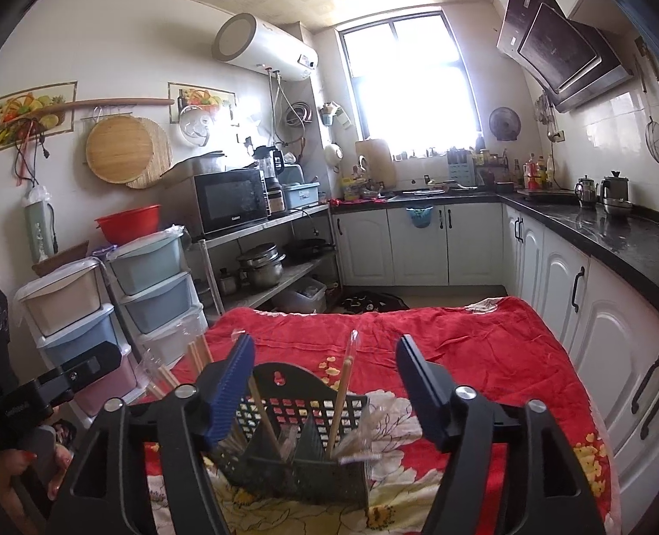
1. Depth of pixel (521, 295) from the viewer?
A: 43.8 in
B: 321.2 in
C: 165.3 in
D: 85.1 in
A
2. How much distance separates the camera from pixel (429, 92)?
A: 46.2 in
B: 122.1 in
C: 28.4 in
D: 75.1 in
D
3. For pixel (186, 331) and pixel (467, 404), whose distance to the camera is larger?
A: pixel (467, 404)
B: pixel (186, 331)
B
